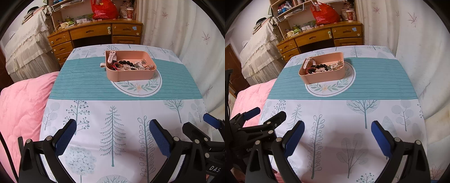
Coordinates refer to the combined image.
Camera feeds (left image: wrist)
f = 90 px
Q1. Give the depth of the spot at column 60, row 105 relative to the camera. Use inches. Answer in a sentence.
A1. It's 9.8 in away.

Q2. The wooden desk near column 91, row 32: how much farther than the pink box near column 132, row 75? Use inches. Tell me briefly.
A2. Approximately 19.9 in.

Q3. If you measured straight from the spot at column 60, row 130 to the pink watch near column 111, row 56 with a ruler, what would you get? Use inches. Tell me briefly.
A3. 11.1 in or so.

